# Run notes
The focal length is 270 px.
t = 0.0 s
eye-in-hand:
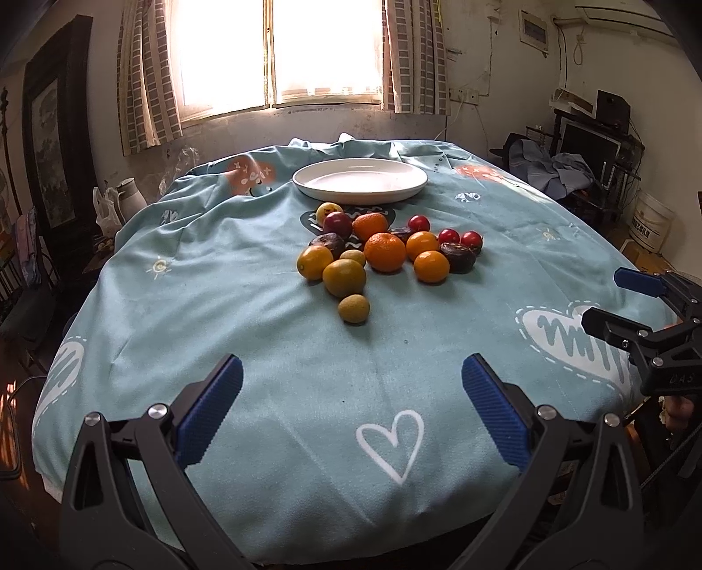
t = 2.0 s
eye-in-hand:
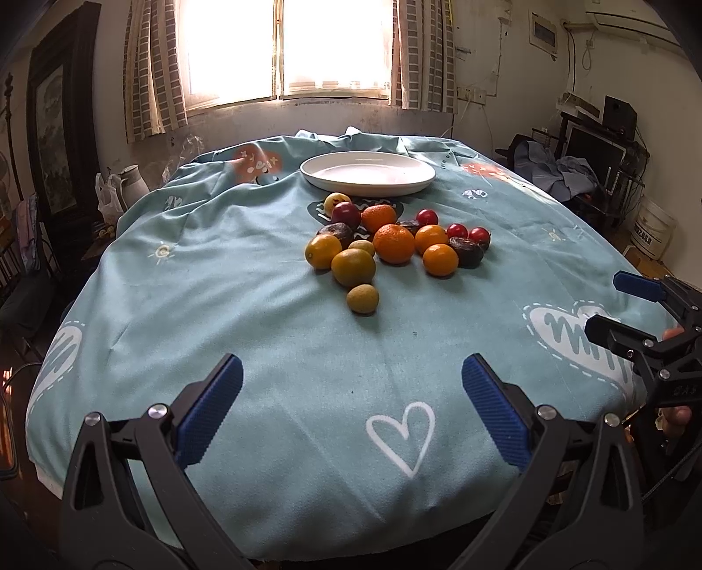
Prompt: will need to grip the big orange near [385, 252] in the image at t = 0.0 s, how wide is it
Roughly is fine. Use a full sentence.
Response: The real-world width of the big orange near [385, 252] in the image at t = 0.0 s is close to 5 cm.

